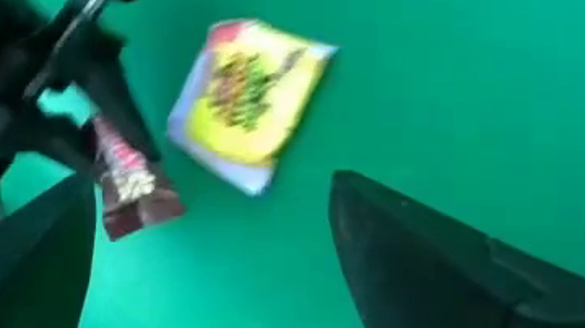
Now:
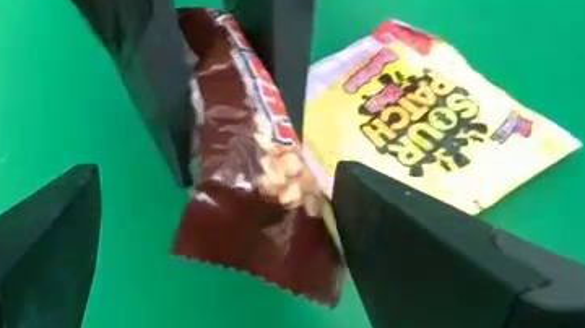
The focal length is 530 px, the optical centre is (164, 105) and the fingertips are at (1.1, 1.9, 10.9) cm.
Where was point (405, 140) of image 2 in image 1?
[238, 110]
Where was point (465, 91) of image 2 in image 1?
[260, 54]
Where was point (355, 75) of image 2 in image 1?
[203, 82]
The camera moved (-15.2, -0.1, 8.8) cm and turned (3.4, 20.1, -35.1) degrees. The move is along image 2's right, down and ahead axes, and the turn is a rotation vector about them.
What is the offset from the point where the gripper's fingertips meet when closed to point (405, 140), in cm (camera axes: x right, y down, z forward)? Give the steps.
In image 1: (238, 110)
Lens distortion: small
Without the rotation = (238, 110) rotated by (-3.4, -20.1, 35.1) degrees = (35, 126)
Parallax in x = 35 − 405 = -370 px
Pixels from centre = 35 − 164 = -129 px
Depth = (focal length × move right − pixels from centre × move ahead) / parallax = (530 × (-15.2) − (-129) × 8.8) / (-370) = (-8056 − (-1135.2)) / (-370) = -6920.8 / (-370) = 18.7 cm
Right of the camera = (x − centre x) × depth / focal length = (405 − 164) × 18.7 / 530 = 8.5 cm
Down from the camera = (y − centre y) × depth / focal length = (140 − 105) × 18.7 / 530 = 1.2 cm
Offset = (right, down, depth) − fingertips = (8.5, 1.2, 18.7) − (1.1, 1.9, 10.9) = (7.4, -0.7, 7.8) cm
Between the fingers? no
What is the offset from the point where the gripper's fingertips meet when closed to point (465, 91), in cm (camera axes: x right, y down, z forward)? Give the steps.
In image 1: (260, 54)
Lens distortion: small
Without the rotation = (260, 54) rotated by (-3.4, -20.1, 35.1) degrees = (86, 93)
Parallax in x = 86 − 465 = -379 px
Pixels from centre = 86 − 164 = -78 px
Depth = (focal length × move right − pixels from centre × move ahead) / parallax = (530 × (-15.2) − (-78) × 8.8) / (-379) = (-8056 − (-686.4)) / (-379) = -7369.6 / (-379) = 19.4 cm
Right of the camera = (x − centre x) × depth / focal length = (465 − 164) × 19.4 / 530 = 11.0 cm
Down from the camera = (y − centre y) × depth / focal length = (91 − 105) × 19.4 / 530 = -0.5 cm
Offset = (right, down, depth) − fingertips = (11.0, -0.5, 19.4) − (1.1, 1.9, 10.9) = (9.9, -2.4, 8.5) cm
Between the fingers? no
